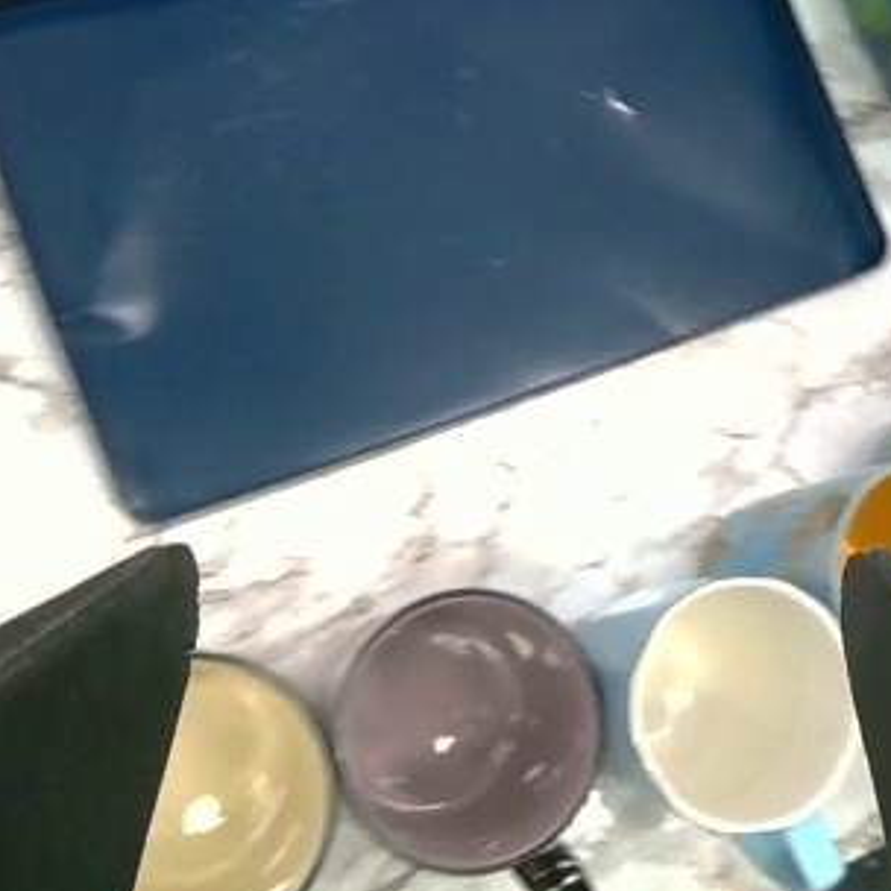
- Claim one: the blue tray at 353,186 is longer than the mug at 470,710. Claim two: the blue tray at 353,186 is shorter than the mug. Which one can be rejected, claim one or claim two? Format: JSON
- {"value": "claim two"}
- Is the arm more likely to bump nearby things while moving the blue tray at 353,186 than while moving the mug? Format: JSON
- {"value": "yes"}
